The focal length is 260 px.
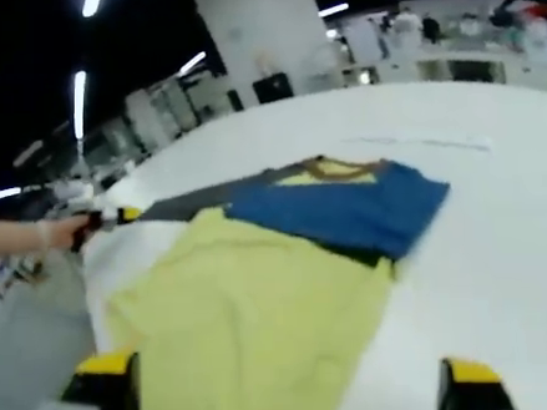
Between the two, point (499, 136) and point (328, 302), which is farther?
point (499, 136)

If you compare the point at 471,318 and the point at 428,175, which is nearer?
the point at 471,318

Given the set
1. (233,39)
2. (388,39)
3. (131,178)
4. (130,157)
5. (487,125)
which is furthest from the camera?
(130,157)

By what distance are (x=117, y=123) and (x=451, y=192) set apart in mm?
5791

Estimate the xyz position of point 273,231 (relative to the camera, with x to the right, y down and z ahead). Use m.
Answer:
(0.000, 0.033, 0.331)

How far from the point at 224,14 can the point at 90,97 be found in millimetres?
3182

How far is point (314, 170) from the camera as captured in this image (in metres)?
0.433

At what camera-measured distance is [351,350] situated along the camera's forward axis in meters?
0.160

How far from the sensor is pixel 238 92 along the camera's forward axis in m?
3.057

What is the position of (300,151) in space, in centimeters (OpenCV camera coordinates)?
(5.9, -11.7, 55.9)

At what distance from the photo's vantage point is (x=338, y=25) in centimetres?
438.4

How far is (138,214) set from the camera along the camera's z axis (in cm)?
56.1

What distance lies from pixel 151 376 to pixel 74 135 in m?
5.687

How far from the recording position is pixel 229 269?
299 millimetres

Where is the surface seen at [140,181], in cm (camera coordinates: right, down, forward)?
(-61.9, -12.3, 110.4)

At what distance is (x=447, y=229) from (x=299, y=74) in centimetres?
280.7

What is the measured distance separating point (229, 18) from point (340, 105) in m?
2.599

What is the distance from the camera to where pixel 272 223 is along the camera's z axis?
34.2 centimetres

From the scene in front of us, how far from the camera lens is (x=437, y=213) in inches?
9.63

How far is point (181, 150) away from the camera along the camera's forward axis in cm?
131.5

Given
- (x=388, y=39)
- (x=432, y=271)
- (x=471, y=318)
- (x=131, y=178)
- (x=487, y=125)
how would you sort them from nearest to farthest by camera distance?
(x=471, y=318) → (x=432, y=271) → (x=487, y=125) → (x=131, y=178) → (x=388, y=39)

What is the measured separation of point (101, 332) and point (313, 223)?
34.3cm

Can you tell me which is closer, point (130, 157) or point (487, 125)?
point (487, 125)
